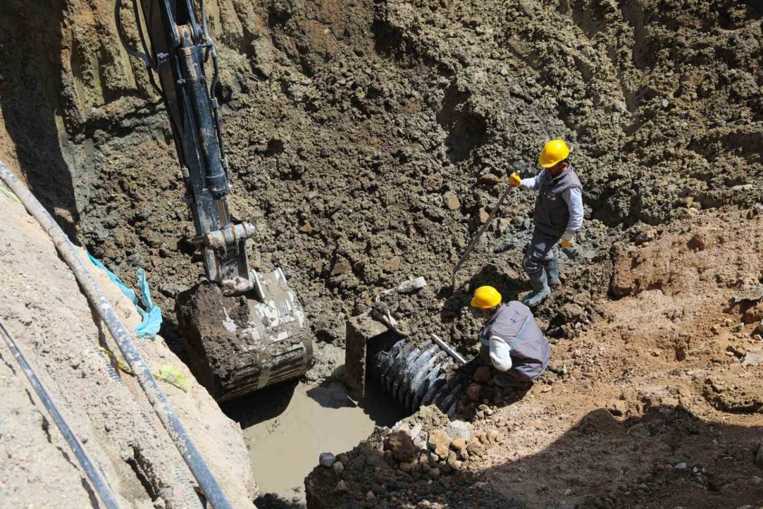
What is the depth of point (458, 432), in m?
4.98
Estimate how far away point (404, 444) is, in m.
4.77
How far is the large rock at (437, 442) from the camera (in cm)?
480.5
